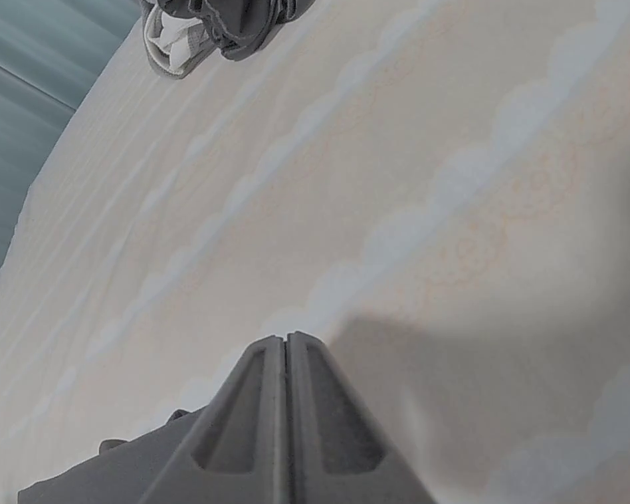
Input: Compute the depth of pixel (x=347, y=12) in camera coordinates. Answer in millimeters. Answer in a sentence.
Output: Pixel (x=347, y=12) sits 164 mm from the camera.
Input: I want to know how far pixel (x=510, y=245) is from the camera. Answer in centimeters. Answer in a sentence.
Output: Along the camera's viewing axis, pixel (x=510, y=245) is 9.0 cm out.
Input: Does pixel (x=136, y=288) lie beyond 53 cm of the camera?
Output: No
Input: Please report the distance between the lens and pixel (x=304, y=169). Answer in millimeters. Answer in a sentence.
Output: In camera coordinates, pixel (x=304, y=169) has a depth of 150 mm.
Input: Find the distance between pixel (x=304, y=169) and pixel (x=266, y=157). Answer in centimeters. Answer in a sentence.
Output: As the crow flies, pixel (x=304, y=169) to pixel (x=266, y=157) is 2.9 cm.
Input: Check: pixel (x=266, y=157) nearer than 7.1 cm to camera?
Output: No
